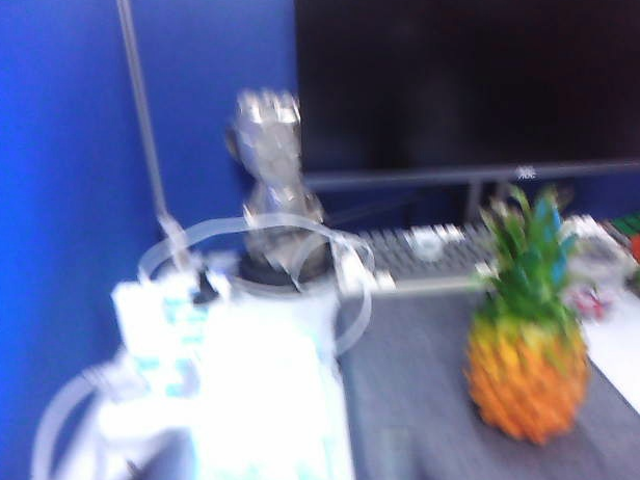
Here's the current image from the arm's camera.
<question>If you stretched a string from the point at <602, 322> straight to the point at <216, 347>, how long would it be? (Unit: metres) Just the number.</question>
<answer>0.493</answer>
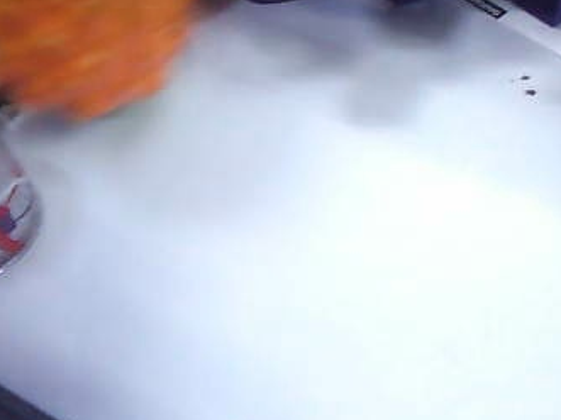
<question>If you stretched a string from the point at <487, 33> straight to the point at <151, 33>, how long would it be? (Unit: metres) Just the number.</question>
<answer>0.199</answer>
